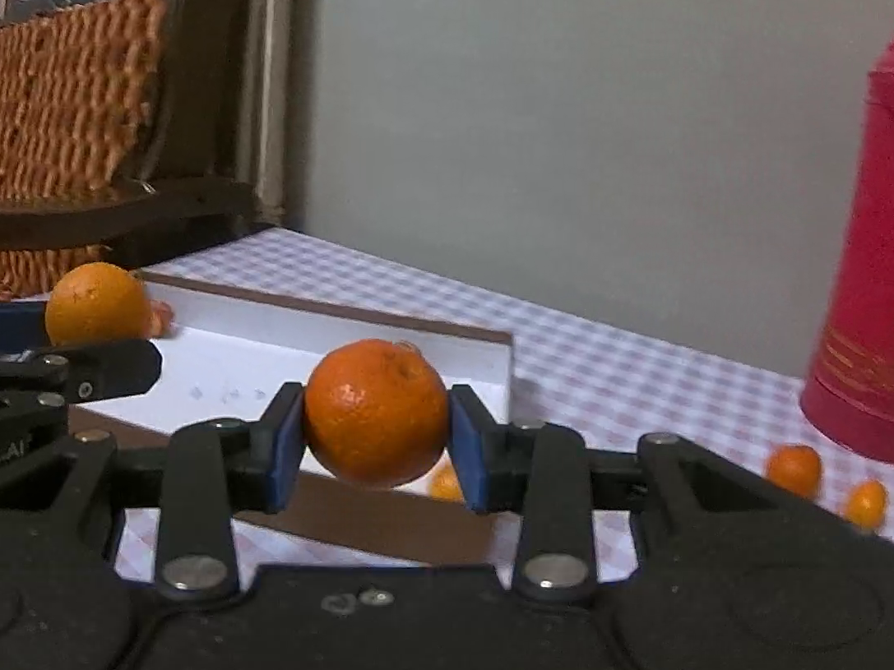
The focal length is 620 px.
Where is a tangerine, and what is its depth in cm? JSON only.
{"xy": [376, 404], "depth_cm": 12.2}
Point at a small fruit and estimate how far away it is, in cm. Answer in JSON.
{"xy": [796, 464], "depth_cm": 30.8}
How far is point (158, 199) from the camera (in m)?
0.72
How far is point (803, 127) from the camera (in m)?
0.47
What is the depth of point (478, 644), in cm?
4.7
